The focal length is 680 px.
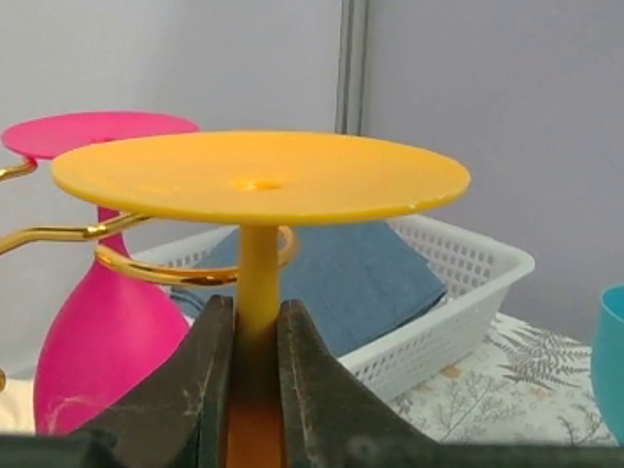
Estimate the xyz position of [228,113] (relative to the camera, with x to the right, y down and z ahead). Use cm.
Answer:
(-9.6, -13.8, 77.3)

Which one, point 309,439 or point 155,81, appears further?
point 155,81

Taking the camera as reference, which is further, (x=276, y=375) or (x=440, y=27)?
(x=440, y=27)

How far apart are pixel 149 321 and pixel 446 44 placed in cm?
63.9

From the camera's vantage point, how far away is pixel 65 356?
0.907 feet

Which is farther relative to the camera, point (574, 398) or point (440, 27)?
point (440, 27)

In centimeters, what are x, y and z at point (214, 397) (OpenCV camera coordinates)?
(-1.3, 2.2, 9.3)

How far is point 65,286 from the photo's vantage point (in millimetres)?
665

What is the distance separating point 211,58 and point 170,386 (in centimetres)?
67.5

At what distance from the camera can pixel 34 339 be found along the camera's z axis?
655 mm

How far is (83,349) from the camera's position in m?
0.28

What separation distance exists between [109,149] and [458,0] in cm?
74.6

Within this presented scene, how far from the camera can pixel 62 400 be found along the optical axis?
0.28 metres

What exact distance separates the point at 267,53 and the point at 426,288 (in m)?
0.33

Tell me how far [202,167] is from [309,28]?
29.67 inches

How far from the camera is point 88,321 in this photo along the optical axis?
0.28m

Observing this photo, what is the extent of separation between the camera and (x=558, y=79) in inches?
29.62

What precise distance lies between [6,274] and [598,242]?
2.025 feet

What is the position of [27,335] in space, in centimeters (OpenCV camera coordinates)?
(-27.8, 9.9, 64.7)

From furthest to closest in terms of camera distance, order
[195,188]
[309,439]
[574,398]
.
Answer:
[574,398]
[195,188]
[309,439]

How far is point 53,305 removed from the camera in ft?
2.17

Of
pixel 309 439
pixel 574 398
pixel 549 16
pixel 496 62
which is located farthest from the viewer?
pixel 496 62

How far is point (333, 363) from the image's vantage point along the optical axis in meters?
0.11
